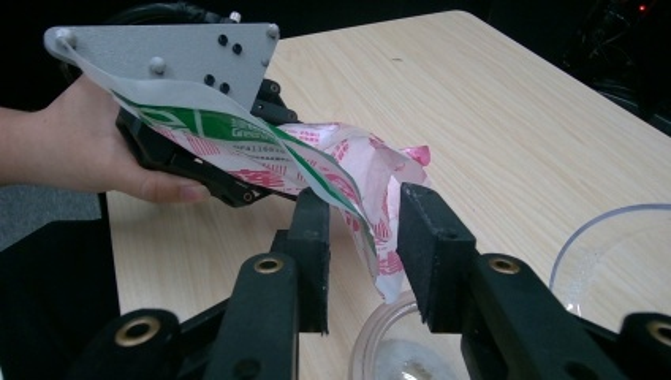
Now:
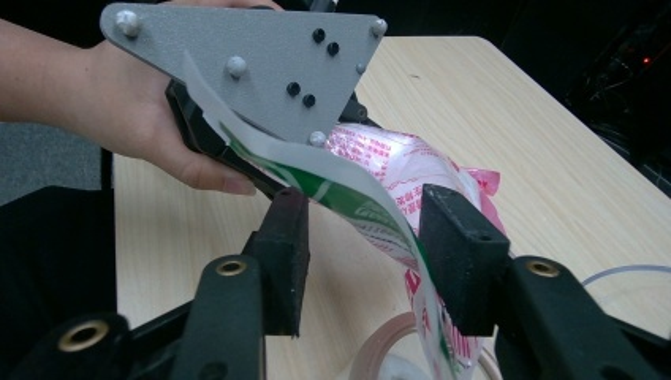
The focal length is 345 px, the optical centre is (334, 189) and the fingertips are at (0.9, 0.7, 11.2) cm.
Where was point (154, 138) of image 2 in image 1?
[112, 164]
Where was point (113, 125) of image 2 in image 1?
[73, 162]
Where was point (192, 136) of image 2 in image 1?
[144, 154]
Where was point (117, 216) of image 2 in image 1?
[113, 235]
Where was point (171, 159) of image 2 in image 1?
[129, 178]
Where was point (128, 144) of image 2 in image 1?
[90, 175]
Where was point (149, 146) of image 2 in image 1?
[108, 172]
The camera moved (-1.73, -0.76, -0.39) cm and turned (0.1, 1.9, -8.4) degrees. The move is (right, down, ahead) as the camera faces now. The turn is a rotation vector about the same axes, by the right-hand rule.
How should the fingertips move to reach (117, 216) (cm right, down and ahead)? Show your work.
Same point in image 1: (113, 235)
Lens distortion: small
Without the rotation = (113, 235) rotated by (-0.1, -1.9, 8.4) degrees = (92, 202)
Shift in x = 92 - 117 = -25 px
Pixels from centre = 92 - 334 = -242 px
Depth = (focal length * move right - pixels from centre * move ahead) / shift = (345 * (-1.73) - (-242) * (-0.39)) / (-25) = (-596.85 - 94.38) / (-25) = -691.23 / (-25) = 27.6 cm
Right of the camera ~ -17.5 cm
Down from the camera ~ 2.1 cm
From the fingertips = (right, down, depth) - fingertips = (-17.5, 2.1, 27.6) - (0.9, 0.7, 11.2) = (-18.4, 1.4, 16.4) cm
If I closed now, would that point be between the fingertips? no
